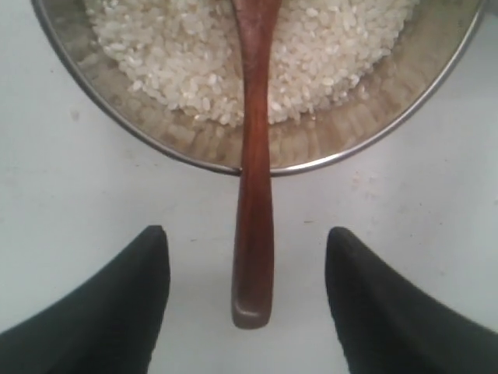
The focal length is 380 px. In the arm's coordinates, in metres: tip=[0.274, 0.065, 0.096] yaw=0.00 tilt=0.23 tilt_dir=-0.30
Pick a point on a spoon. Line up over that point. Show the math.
Spoon: pixel (256, 195)
Spot straight below the gripper: (205, 154)
Error right in the image ≈ 0.007 m
Error up in the image ≈ 0.017 m (measured in the arm's xy plane; from this camera angle, the point appears below the landing spot)
Image right, in the arm's axes = (cos(yaw), sin(yaw)) = (cos(0.00), sin(0.00)) = (1.000, 0.000)
Image up, in the arm's axes = (-sin(yaw), cos(yaw)) = (0.000, 1.000)
Move = error right × image right + error up × image up = 0.007 × (1.000, 0.000) + 0.017 × (0.000, 1.000) = (0.007, 0.017) m
Goal = tip + move = (0.274, 0.065) + (0.007, 0.017) = (0.281, 0.082) m
Distance to move = √(0.007² + 0.017²) = 0.018 m
Lined up before the move (within 0.02 m)? 0.018 < 0.02, so yes
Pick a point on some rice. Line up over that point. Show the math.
Rice: pixel (172, 63)
Spot straight below the gripper: (205, 154)
Error right in the image ≈ -0.017 m
Error up in the image ≈ 0.056 m
Image right, in the arm's axes = (cos(yaw), sin(yaw)) = (cos(0.00), sin(0.00)) = (1.000, 0.000)
Image up, in the arm's axes = (-sin(yaw), cos(yaw)) = (0.000, 1.000)
Move = error right × image right + error up × image up = -0.017 × (1.000, 0.000) + 0.056 × (0.000, 1.000) = (-0.017, 0.056) m
Goal = tip + move = (0.274, 0.065) + (-0.017, 0.056) = (0.257, 0.121) m
Distance to move = √((-0.017)² + 0.056²) = 0.059 m
Lined up before the move (within 0.02 m)? 0.059 ≥ 0.02, so no
